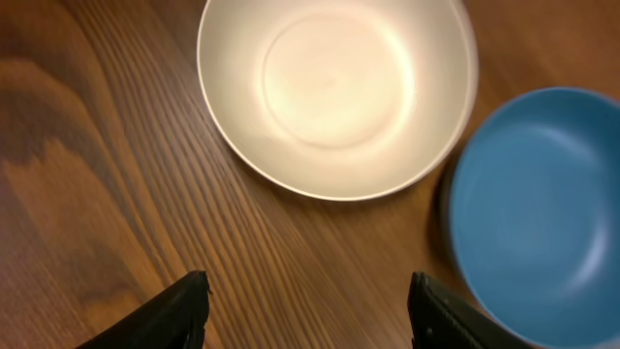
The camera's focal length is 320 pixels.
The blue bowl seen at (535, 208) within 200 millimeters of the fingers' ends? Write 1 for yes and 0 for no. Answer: 0
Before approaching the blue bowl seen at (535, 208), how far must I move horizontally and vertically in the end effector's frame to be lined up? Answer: 208 millimeters to the right, then 83 millimeters down
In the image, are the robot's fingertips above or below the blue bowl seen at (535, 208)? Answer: below
